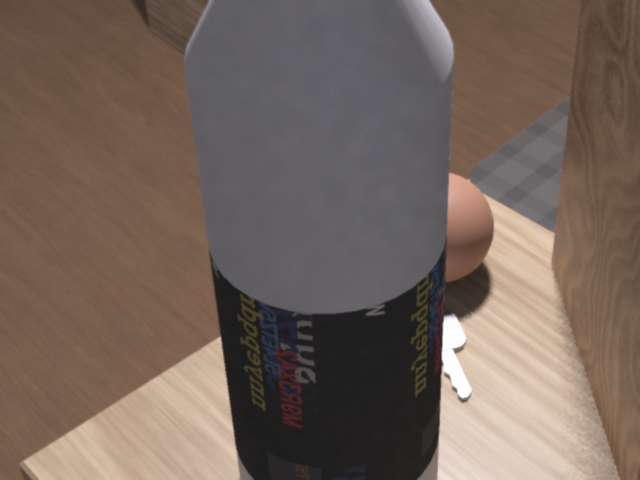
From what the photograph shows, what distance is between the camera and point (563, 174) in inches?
24.55

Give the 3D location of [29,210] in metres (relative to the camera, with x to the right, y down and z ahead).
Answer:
(-0.411, -0.042, 1.793)

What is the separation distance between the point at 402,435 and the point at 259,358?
0.071 m

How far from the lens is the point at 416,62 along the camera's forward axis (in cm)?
38.9

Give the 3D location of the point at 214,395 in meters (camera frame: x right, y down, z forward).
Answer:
(-0.051, 0.075, 0.612)

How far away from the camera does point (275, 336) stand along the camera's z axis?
44.8 centimetres

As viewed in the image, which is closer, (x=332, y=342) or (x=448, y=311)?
(x=332, y=342)

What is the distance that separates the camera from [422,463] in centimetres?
51.9

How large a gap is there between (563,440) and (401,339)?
16.3cm

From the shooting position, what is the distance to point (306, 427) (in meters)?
0.478

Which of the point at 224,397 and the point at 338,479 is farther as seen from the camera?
the point at 224,397

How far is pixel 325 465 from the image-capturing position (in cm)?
49.2

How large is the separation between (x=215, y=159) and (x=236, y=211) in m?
0.019

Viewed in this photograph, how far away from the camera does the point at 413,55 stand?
0.388 m

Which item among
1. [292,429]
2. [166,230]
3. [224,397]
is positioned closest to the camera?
[292,429]

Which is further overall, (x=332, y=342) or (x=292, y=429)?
(x=292, y=429)

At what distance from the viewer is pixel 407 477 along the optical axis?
20.24 inches

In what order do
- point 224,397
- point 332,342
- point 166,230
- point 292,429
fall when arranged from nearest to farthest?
point 332,342 → point 292,429 → point 224,397 → point 166,230

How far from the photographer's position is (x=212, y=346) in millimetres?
636

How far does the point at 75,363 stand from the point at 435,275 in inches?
46.55

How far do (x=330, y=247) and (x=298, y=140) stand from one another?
4.5 centimetres

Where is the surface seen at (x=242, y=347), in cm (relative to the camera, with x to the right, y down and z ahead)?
(-2.9, 4.0, 46.6)

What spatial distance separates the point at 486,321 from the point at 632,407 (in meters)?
0.119
